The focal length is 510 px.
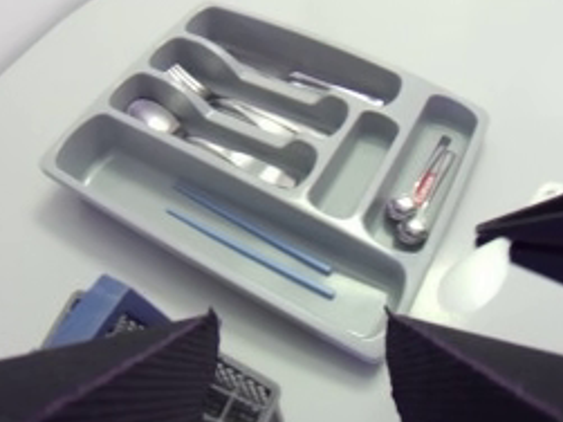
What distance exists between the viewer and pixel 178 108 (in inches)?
20.38

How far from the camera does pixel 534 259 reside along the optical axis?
0.206 meters

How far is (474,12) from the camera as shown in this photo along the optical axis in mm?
634

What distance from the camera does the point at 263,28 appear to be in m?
0.551

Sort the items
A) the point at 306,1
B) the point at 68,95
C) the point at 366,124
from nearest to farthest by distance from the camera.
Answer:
the point at 366,124, the point at 68,95, the point at 306,1

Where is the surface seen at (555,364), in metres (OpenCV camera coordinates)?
(0.040, 0.023, 0.065)

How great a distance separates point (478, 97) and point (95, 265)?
449 mm

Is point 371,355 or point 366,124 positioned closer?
point 371,355

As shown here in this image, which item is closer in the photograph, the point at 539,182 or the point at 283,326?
the point at 283,326

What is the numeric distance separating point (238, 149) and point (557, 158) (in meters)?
0.342

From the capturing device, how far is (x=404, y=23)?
620mm

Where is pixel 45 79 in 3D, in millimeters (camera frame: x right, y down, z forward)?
(-309, -169, 600)

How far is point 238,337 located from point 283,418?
0.080 metres

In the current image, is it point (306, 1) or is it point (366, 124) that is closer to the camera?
point (366, 124)

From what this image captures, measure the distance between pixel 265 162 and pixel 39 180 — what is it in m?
0.250

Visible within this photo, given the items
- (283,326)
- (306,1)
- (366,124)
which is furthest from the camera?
(306,1)

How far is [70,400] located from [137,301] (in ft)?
0.575

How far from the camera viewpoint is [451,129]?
1.679ft

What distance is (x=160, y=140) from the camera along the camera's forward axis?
458 millimetres

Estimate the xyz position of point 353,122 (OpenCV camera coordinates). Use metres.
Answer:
(0.067, -0.083, 0.469)

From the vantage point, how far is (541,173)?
482 mm

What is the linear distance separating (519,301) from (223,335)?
25.9 centimetres

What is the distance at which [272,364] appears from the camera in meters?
0.397
